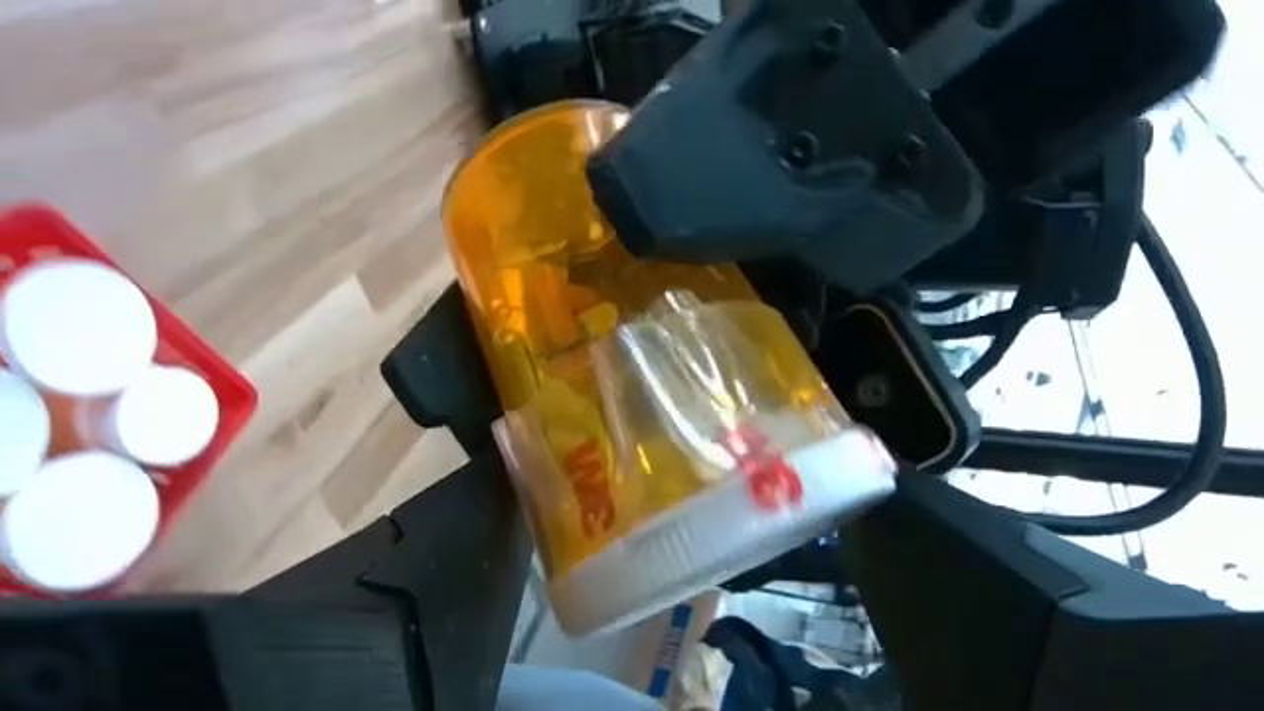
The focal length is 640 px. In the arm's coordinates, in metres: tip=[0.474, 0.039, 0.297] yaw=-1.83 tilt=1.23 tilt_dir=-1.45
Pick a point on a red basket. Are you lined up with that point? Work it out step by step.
Red basket: pixel (36, 234)
Going straight down, the gripper lands: left of the image
Gap right in the image ≈ 0.019 m
Gap up in the image ≈ 0.063 m
Image right, in the arm's axes = (cos(yaw), sin(yaw)) = (cos(-1.83), sin(-1.83)) = (-0.256, -0.967)
Image up, in the arm's axes = (-sin(yaw), cos(yaw)) = (0.967, -0.256)
Move = gap right * image right + gap up * image up = 0.019 * (-0.256, -0.967) + 0.063 * (0.967, -0.256) = (0.056, -0.035) m
Target = tip + move = (0.474, 0.039) + (0.056, -0.035) = (0.530, 0.004) m
Distance to move = sqrt(0.056^2 + (-0.035)^2) = 0.066 m
Lined up (within 0.02 m)? 0.066 >= 0.02, so no
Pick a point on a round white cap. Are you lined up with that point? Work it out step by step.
Round white cap: pixel (164, 413)
Going straight down, the gripper lands: left of the image
Gap right in the image ≈ 0.051 m
Gap up in the image ≈ 0.001 m
Image right, in the arm's axes = (cos(yaw), sin(yaw)) = (cos(-1.83), sin(-1.83)) = (-0.256, -0.967)
Image up, in the arm's axes = (-sin(yaw), cos(yaw)) = (0.967, -0.256)
Move = gap right * image right + gap up * image up = 0.051 * (-0.256, -0.967) + 0.001 * (0.967, -0.256) = (-0.012, -0.050) m
Target = tip + move = (0.474, 0.039) + (-0.012, -0.050) = (0.462, -0.011) m
Distance to move = sqrt((-0.012)^2 + (-0.050)^2) = 0.051 m
Lined up (within 0.02 m)? 0.051 >= 0.02, so no
